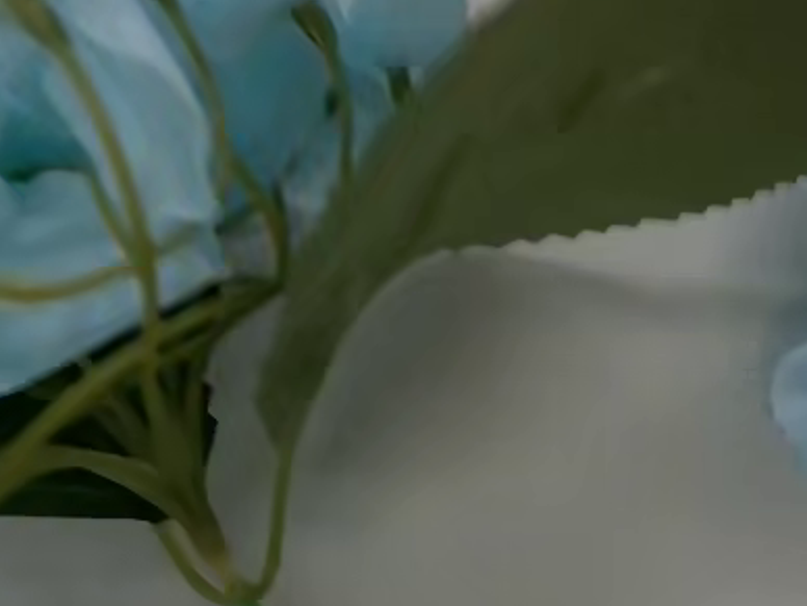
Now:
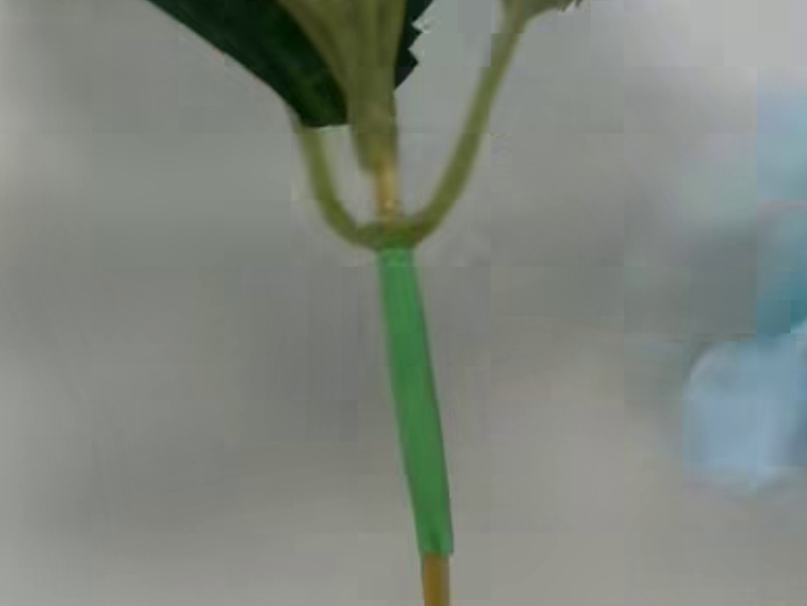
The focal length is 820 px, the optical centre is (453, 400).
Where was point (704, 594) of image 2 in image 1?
[788, 599]
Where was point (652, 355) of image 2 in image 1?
[740, 357]
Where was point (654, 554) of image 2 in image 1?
[740, 559]
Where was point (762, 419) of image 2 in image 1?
out of view
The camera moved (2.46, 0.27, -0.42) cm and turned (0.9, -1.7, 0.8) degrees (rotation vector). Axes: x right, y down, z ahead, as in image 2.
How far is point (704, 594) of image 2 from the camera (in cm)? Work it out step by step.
Same point in image 1: (788, 599)
Lens distortion: small
With the camera's turn undone = (788, 599) rotated by (-0.9, 1.7, -0.8) degrees = (821, 610)
Parallax in x = 821 − 704 = 117 px
Pixels from centre = 821 − 453 = 368 px
Depth = (focal length × move right − pixels from centre × move ahead) ÷ parallax = (820 × 2.46 − 368 × (-0.42)) ÷ 117 = (2017.2 − (-154.56)) ÷ 117 = 2171.76 ÷ 117 = 18.6 cm
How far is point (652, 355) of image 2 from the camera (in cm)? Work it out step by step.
Same point in image 1: (740, 357)
Lens distortion: small
With the camera's turn undone = (740, 357) rotated by (-0.9, 1.7, -0.8) degrees = (767, 365)
Parallax in x = 767 − 652 = 115 px
Pixels from centre = 767 − 453 = 314 px
Depth = (focal length × move right − pixels from centre × move ahead) ÷ parallax = (820 × 2.46 − 314 × (-0.42)) ÷ 115 = (2017.2 − (-131.88)) ÷ 115 = 2149.08 ÷ 115 = 18.7 cm
